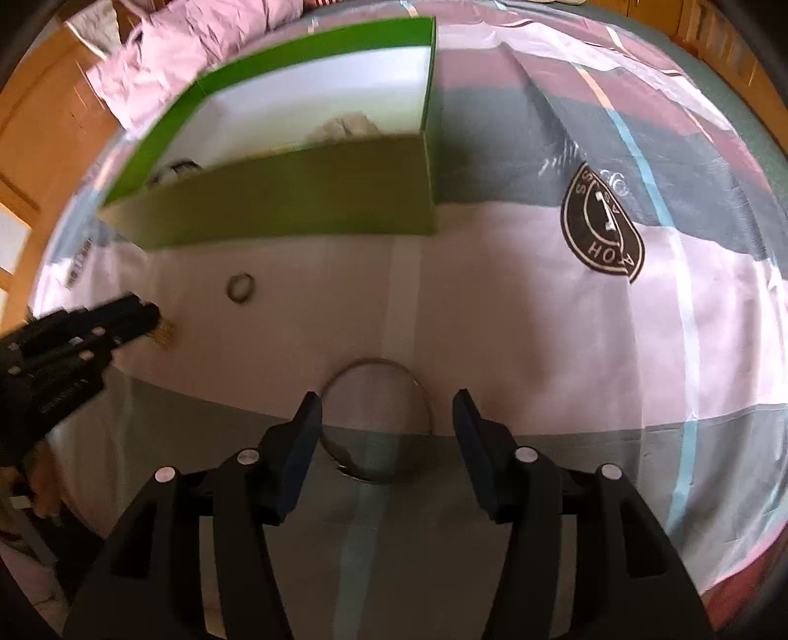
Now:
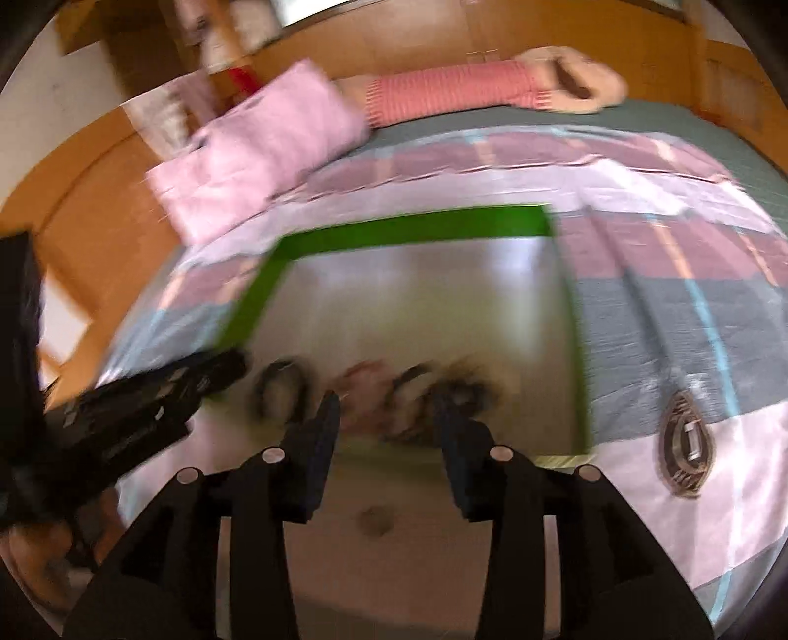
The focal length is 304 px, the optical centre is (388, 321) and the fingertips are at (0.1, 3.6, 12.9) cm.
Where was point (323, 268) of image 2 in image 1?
[233, 102]
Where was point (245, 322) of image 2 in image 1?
[156, 145]
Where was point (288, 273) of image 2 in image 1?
[201, 106]
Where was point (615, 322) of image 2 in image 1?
[512, 117]
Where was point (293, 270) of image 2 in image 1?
[206, 104]
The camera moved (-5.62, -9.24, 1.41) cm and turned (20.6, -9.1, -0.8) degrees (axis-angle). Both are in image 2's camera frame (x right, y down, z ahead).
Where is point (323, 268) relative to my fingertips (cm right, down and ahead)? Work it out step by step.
In image 1: (233, 102)
Lens distortion: too large to triangulate
Depth ≈ 33.4 cm
Right of the camera ≈ -7.4 cm
Down from the camera ≈ -6.0 cm
Offset = (right, down, depth) - fingertips = (-7.4, -6.0, 33.4) - (0.1, 3.6, 12.9) = (-7.5, -9.6, 20.5) cm
Would closing now pinch that exact spot? no
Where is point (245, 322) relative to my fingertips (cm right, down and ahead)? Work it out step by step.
In image 1: (156, 145)
Lens distortion: too large to triangulate
Depth ≈ 26.6 cm
Right of the camera ≈ -13.6 cm
Down from the camera ≈ 0.1 cm
Offset = (right, down, depth) - fingertips = (-13.6, 0.1, 26.6) - (0.1, 3.6, 12.9) = (-13.7, -3.5, 13.7) cm
Would closing now pinch that exact spot? no
